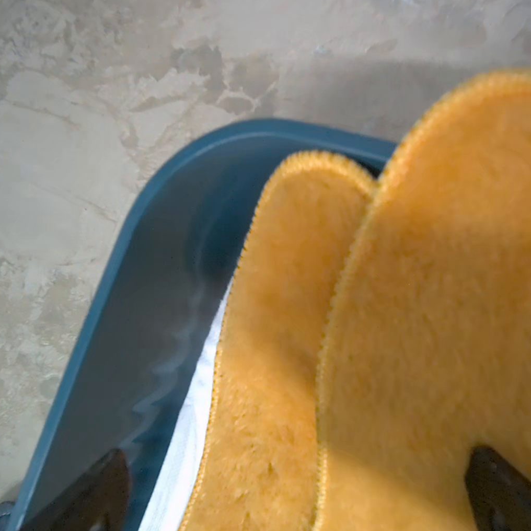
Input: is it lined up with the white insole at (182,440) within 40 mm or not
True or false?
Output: False.
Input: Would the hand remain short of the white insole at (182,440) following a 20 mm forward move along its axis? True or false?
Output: True.
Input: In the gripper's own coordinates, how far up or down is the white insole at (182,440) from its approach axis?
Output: Down: 49 mm.
